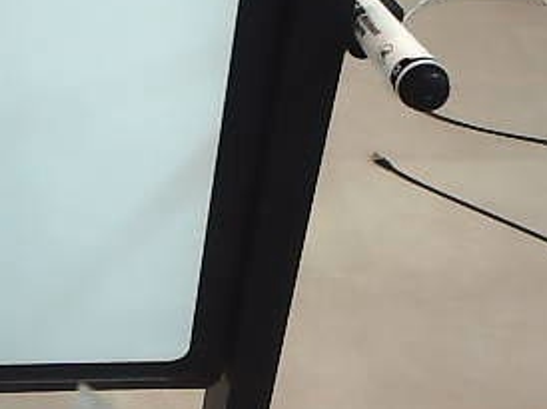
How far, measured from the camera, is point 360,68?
207.2cm

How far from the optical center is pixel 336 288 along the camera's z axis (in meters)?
1.466

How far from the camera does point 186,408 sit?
4.212 feet

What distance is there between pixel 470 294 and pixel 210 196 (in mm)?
1205

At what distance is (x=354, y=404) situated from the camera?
128.3 centimetres

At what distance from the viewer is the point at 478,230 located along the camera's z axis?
1646mm

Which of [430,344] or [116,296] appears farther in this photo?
[430,344]

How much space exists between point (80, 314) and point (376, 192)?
4.410 ft

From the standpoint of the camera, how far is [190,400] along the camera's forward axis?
1294 millimetres

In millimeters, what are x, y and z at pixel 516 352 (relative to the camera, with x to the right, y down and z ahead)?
(346, 209, 1414)

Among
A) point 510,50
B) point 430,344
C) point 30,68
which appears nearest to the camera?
point 30,68

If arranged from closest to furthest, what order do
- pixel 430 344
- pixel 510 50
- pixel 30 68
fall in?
pixel 30 68 → pixel 430 344 → pixel 510 50

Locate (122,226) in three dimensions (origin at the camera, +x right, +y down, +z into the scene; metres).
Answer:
(-0.058, 0.009, 0.352)

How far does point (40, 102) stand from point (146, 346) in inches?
5.04

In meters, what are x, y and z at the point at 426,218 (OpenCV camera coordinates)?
(0.264, 0.022, 1.651)

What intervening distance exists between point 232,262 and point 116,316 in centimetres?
5.4

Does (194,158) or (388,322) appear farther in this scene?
(388,322)

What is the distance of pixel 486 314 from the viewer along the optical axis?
1.473m

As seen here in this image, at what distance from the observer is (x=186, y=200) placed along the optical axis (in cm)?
35.1

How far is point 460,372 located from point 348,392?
0.572ft

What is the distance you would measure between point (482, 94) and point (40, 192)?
1.816 meters

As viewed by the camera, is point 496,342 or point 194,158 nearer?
point 194,158

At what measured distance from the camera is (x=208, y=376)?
40.8 centimetres
